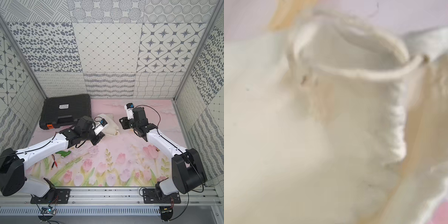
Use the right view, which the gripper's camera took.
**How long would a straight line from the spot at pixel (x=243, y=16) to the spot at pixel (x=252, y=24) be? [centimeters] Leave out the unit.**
1.2

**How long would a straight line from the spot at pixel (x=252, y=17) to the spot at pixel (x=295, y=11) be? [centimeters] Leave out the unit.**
4.4

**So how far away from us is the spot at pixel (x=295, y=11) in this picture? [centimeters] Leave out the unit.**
32.2

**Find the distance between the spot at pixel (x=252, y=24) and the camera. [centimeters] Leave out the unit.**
30.6

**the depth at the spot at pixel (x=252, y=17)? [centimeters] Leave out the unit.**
31.0

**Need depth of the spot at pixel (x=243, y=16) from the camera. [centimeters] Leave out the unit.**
30.8

